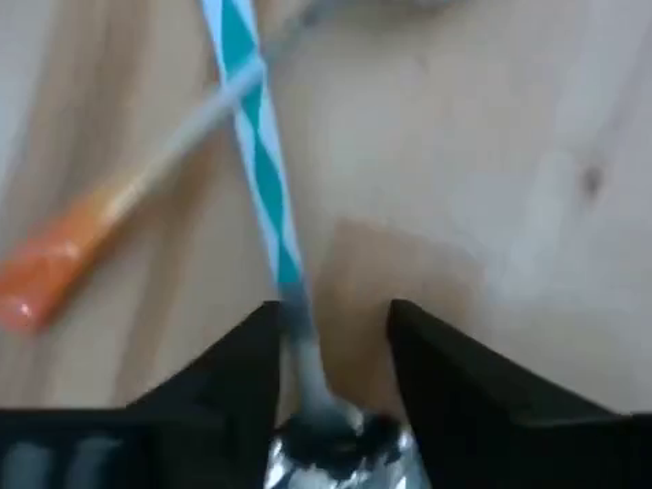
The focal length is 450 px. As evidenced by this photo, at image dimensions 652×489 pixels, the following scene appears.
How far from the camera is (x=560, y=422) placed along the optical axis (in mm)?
53

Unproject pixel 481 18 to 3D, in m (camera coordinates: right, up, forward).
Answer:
(0.033, 0.048, 0.097)

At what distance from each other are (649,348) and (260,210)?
9.0cm

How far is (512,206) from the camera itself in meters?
0.100

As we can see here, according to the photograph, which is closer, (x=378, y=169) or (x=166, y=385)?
(x=166, y=385)

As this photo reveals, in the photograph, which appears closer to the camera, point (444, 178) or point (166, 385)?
point (166, 385)

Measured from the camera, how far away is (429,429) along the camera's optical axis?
0.083m

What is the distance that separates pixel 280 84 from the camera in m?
0.095

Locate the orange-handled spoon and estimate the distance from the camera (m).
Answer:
(71, 247), 0.093 m

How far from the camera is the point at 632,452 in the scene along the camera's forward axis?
40 millimetres

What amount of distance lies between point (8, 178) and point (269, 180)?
61 millimetres

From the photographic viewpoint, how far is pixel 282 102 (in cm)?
9.5

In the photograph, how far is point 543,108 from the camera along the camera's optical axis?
9.8cm

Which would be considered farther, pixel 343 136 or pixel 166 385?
pixel 343 136

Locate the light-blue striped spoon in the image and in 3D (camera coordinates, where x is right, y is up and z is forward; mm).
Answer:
(260, 177), at (-14, 14, 94)

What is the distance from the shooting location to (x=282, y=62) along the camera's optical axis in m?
0.095

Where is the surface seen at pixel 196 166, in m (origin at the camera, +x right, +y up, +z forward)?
(-0.028, 0.017, 0.096)

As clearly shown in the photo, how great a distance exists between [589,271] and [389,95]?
58mm

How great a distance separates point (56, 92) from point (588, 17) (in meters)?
0.116
